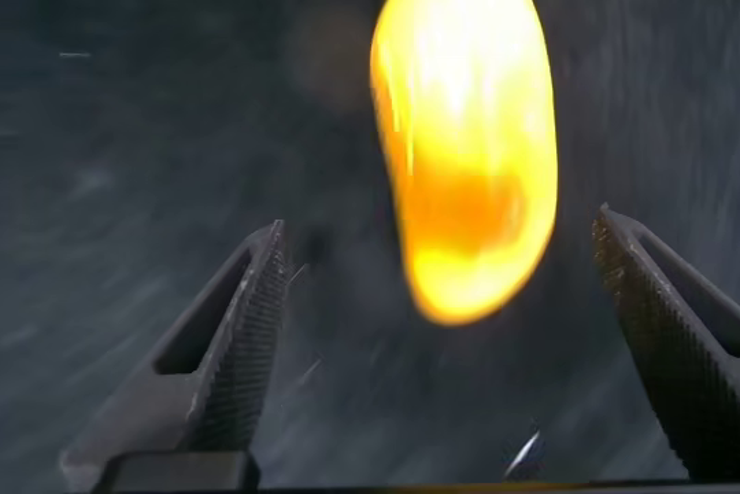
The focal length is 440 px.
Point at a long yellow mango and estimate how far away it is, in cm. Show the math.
Position in the image: (461, 70)
Edge pixels: (387, 165), (555, 152)
Size in the image = sqrt((555 - 387)^2 + (165 - 152)^2) = 169 px
Physical size: about 5.6 cm
Depth = focal length * physical size / size in the image = 440 * 5.6 / 169 = 14.6 cm
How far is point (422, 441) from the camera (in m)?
0.19
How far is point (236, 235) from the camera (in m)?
0.15
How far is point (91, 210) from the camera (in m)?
0.13
